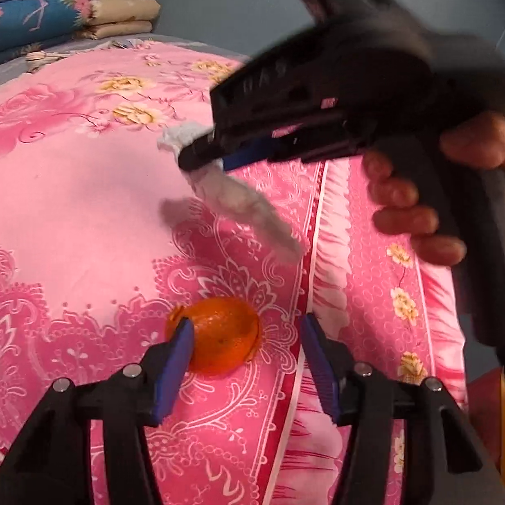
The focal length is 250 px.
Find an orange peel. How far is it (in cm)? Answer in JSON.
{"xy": [225, 334], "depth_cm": 14.1}
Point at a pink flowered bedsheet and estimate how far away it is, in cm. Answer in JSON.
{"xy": [63, 194], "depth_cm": 19.1}
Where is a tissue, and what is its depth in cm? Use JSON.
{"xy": [243, 201], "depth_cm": 14.5}
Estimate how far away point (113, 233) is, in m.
0.19
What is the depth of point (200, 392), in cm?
13.9
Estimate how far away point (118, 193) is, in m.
0.22
